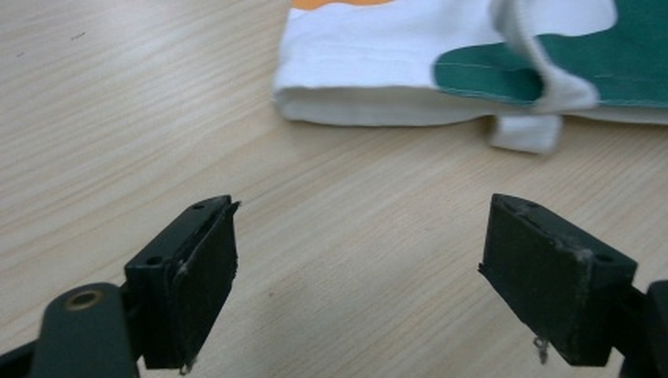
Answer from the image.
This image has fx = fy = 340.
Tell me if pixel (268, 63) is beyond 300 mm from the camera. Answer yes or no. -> no
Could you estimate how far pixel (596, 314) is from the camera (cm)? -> 6.6 cm
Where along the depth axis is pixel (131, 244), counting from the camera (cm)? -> 15.5 cm
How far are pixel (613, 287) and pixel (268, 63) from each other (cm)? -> 19.9 cm
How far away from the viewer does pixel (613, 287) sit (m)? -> 0.064 m
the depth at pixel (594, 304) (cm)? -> 6.5 cm
